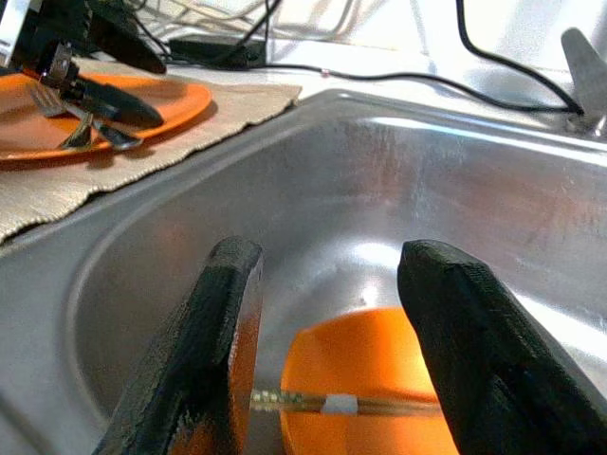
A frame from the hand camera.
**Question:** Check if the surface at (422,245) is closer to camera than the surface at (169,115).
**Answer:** yep

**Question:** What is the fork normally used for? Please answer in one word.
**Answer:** Eating

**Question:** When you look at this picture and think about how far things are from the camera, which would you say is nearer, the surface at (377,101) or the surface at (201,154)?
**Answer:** the surface at (201,154)

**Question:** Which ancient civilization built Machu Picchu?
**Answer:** The Inca

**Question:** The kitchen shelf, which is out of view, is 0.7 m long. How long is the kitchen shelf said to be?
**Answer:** 0.7 m

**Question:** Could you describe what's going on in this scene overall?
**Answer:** The view looks into a shiny metal sink with an orange dish inside it, framed by two dark gripper fingers. To the left, another orange dish holding some cutlery sits on a beige mat beneath a second dark gripper. Black cables run along the white surface behind the sink.

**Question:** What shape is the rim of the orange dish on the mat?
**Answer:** Round

